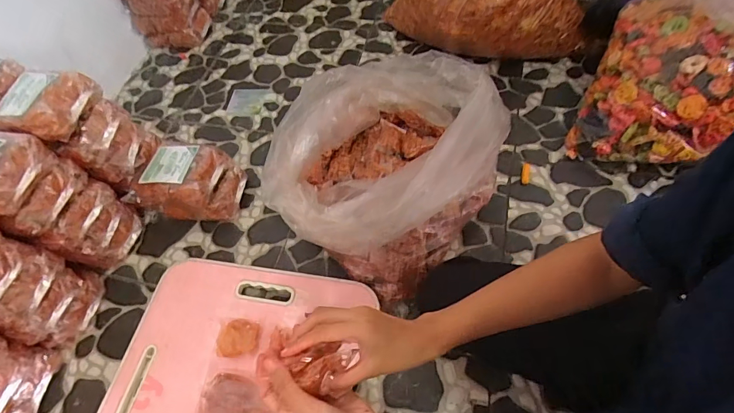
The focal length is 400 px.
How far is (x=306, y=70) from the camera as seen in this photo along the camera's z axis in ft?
3.272

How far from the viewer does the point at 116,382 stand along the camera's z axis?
618 millimetres

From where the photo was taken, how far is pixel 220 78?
101.5cm

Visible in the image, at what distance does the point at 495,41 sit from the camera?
79.6cm

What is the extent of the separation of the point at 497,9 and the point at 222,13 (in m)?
0.781

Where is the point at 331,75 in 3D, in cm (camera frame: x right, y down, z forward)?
(-5.9, -21.7, 66.7)

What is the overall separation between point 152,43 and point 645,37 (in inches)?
43.51

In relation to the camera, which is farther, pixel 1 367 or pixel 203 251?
pixel 203 251

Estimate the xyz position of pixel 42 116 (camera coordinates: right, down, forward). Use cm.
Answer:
(-48.6, -13.5, 60.2)

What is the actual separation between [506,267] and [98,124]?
69.9 cm

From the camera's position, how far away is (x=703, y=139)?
61.4cm

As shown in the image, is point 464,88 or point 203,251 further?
point 203,251

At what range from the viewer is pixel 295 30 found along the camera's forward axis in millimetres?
1071

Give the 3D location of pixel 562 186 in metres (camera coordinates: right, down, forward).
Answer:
(0.356, -0.036, 0.732)

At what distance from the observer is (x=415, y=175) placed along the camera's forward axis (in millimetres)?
564

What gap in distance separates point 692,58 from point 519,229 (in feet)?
1.166

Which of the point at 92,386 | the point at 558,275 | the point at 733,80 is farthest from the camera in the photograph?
the point at 92,386

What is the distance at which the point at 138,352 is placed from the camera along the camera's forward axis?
0.642 m

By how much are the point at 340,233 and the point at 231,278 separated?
23.2 centimetres

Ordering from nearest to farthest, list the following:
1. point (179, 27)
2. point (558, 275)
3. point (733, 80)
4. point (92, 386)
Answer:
1. point (558, 275)
2. point (733, 80)
3. point (92, 386)
4. point (179, 27)

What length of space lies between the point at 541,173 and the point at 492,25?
0.975 ft

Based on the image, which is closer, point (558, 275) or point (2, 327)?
point (558, 275)

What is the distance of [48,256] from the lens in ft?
2.070
